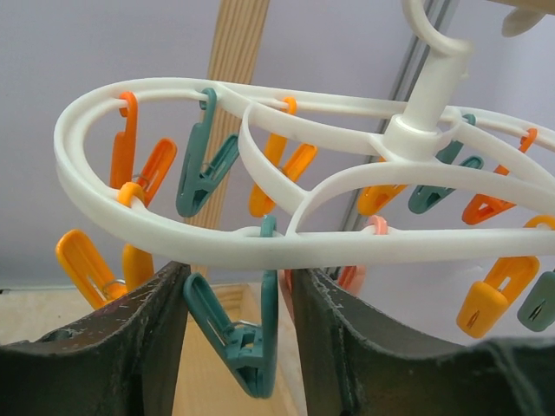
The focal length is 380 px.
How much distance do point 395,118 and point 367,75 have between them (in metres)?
0.471

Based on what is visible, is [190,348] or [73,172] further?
[190,348]

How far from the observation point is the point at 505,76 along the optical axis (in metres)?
0.490

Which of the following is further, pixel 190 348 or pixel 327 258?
pixel 190 348

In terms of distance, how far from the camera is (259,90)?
20.3cm

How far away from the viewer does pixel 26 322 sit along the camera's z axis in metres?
0.563

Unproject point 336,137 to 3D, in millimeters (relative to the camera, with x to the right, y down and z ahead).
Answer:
(28, -34, 181)

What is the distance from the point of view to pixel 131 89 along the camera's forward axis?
17.3cm

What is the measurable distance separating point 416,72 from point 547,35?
170 millimetres

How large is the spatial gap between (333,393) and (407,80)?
0.599 m

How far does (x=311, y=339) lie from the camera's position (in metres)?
0.106

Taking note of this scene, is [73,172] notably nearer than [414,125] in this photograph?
Yes

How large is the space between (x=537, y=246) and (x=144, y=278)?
143mm

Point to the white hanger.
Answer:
(230, 247)

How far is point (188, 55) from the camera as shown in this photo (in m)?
0.516

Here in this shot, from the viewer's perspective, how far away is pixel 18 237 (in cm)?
61.3

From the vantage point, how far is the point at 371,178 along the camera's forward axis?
0.507ft

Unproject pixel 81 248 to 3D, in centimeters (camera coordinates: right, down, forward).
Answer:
(-7.0, 1.4, 12.8)
